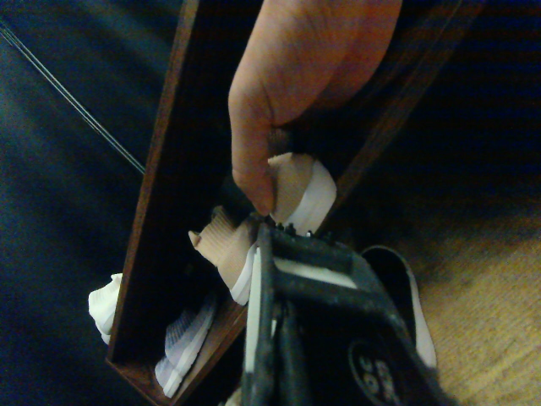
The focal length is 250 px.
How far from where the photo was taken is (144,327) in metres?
0.357

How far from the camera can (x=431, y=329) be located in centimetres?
16.3

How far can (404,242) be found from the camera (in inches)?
8.75

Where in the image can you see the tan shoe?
[292, 189]

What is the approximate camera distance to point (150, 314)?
0.348 meters

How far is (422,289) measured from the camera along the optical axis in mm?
185

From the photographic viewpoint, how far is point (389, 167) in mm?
309
